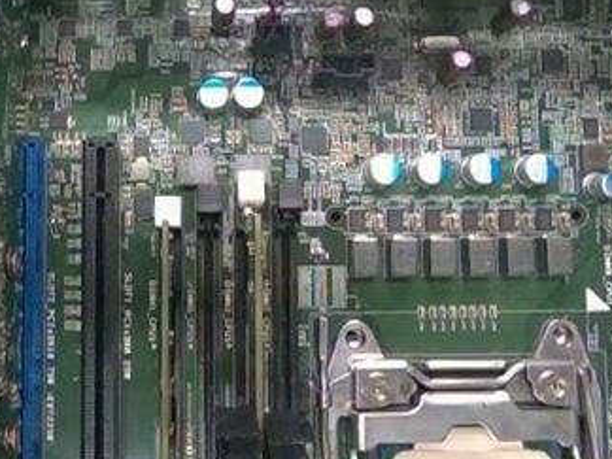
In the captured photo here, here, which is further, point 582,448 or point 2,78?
point 582,448

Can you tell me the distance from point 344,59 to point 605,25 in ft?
0.255

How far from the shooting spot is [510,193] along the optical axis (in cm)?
21.3

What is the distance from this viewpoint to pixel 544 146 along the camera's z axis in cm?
21.4

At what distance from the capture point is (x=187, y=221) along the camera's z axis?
19.8cm

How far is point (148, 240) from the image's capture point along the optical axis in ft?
0.656

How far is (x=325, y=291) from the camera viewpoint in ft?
0.678

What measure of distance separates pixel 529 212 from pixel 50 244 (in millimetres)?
131

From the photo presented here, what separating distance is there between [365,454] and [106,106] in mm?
115

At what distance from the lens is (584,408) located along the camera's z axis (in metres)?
0.212

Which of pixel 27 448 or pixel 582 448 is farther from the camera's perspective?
pixel 582 448

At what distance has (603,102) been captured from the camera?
217 millimetres

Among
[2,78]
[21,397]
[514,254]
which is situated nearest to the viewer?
[2,78]

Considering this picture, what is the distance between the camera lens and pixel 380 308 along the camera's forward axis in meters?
0.209

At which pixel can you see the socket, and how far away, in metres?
(469, 431), 0.206 metres

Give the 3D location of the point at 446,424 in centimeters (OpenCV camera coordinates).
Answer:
(3.6, 5.0, 20.5)

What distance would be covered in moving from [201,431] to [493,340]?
8.2cm

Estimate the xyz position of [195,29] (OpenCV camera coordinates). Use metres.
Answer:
(-0.031, -0.055, 0.202)
